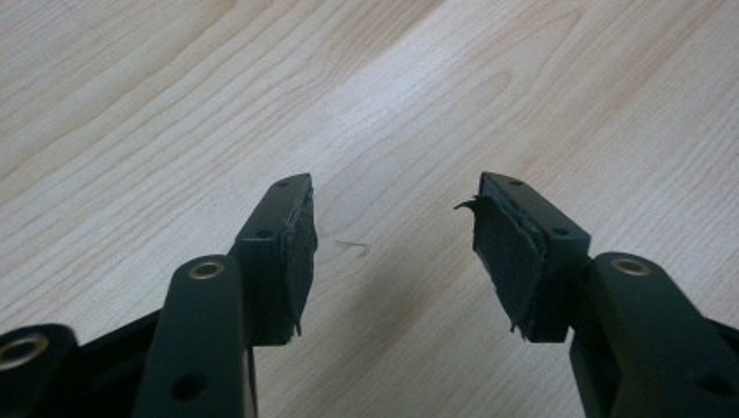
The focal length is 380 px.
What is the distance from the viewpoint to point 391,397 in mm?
124

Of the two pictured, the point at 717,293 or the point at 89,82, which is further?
the point at 89,82

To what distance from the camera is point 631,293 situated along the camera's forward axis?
0.064 m

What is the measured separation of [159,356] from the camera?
55 mm

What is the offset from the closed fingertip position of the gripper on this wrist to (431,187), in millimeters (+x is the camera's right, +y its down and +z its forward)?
(14, -16, 33)

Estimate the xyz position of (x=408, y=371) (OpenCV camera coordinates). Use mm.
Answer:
(13, 54, 126)

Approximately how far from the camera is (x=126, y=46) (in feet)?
0.586

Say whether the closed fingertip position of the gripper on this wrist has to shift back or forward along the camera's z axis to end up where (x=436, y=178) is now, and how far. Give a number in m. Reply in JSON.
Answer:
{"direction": "forward", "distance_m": 0.035}

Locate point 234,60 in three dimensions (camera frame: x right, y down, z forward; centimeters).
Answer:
(-6.2, -6.8, 17.2)

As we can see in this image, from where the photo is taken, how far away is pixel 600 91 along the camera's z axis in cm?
15.7

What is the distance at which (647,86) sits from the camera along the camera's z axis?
15.6 cm

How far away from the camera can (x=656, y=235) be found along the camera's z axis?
0.447ft

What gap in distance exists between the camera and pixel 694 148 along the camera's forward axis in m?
0.147

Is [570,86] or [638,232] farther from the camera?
[570,86]

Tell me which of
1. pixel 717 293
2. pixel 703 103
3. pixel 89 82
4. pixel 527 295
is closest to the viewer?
pixel 527 295

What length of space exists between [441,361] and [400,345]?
0.58 inches

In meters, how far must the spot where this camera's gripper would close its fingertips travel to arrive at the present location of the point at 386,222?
0.030

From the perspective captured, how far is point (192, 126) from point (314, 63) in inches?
2.35

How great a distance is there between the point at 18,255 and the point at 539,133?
0.212 m

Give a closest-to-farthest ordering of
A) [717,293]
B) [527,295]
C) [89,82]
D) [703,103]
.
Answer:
[527,295] < [717,293] < [703,103] < [89,82]

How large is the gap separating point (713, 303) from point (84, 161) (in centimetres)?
24.6

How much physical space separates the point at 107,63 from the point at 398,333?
0.179 m

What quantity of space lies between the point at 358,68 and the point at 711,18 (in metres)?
0.157

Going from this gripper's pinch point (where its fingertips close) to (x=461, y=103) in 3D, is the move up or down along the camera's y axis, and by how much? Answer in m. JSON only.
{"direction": "up", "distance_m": 0.052}

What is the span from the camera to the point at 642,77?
0.158 meters

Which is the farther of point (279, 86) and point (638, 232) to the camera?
point (279, 86)

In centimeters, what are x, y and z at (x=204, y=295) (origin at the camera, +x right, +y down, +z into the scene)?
(-2.9, 1.5, 6.7)
